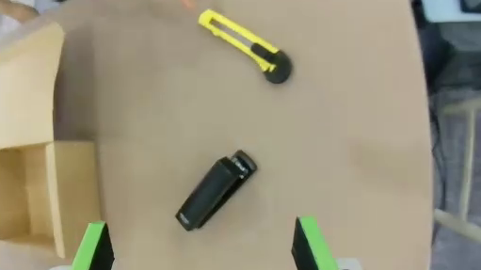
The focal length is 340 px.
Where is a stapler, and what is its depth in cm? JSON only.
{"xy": [216, 190], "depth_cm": 38.7}
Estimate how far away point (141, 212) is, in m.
0.50
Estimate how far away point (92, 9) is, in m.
0.56
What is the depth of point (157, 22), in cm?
49.2
